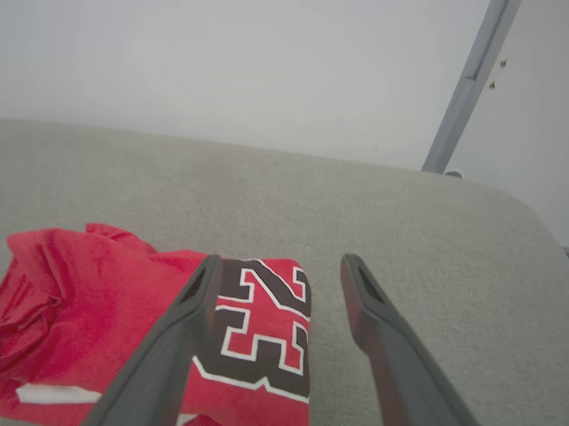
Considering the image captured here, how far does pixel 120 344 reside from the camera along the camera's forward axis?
6.76 inches

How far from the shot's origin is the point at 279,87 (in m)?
0.568

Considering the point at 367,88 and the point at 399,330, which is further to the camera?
the point at 367,88

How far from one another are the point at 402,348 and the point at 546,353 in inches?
10.21

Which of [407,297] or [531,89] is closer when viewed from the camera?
[407,297]

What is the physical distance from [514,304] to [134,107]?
2.390 feet

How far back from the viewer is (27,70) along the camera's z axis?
61.1 centimetres

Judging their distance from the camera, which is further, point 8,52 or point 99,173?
point 8,52

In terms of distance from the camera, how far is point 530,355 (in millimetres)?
232

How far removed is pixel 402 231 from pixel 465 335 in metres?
0.119

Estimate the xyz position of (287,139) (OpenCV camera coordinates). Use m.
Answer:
(0.006, -0.158, 0.636)

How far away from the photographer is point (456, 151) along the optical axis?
664mm

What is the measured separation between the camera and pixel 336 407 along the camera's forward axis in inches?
7.78

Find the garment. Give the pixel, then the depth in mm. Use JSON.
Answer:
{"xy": [91, 307], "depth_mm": 182}

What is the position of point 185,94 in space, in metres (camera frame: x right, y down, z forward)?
(-0.207, -0.248, 0.603)

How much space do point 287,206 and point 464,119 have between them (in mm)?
486

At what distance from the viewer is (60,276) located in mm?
181

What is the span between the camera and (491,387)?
0.212 meters
